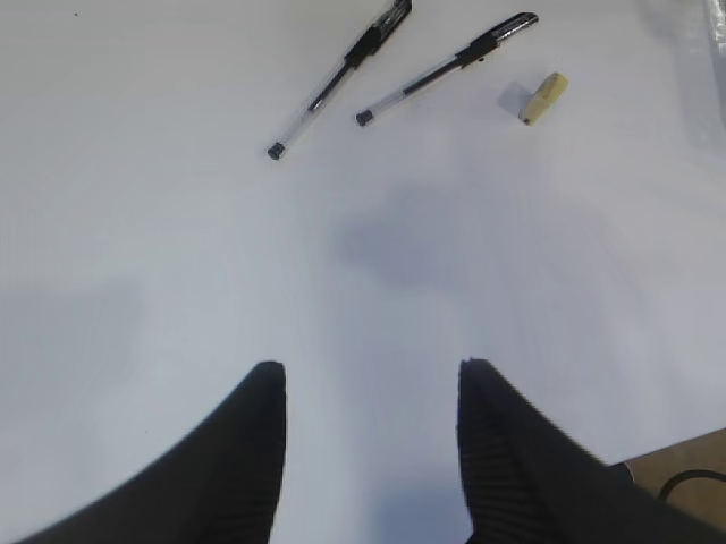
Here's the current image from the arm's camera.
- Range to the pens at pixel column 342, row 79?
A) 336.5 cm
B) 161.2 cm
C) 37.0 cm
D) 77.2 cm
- C) 37.0 cm
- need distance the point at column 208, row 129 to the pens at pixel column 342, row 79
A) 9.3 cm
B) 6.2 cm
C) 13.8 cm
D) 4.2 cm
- A) 9.3 cm
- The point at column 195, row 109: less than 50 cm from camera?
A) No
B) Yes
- B) Yes
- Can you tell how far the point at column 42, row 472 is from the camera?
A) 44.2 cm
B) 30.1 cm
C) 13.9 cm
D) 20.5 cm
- B) 30.1 cm
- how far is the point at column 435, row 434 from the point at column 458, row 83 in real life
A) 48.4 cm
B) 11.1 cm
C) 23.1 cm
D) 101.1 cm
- C) 23.1 cm
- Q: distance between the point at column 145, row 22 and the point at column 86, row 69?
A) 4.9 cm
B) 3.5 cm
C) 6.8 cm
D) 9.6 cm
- A) 4.9 cm
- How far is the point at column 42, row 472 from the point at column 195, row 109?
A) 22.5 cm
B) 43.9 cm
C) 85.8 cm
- A) 22.5 cm
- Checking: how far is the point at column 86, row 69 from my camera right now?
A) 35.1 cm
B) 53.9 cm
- A) 35.1 cm
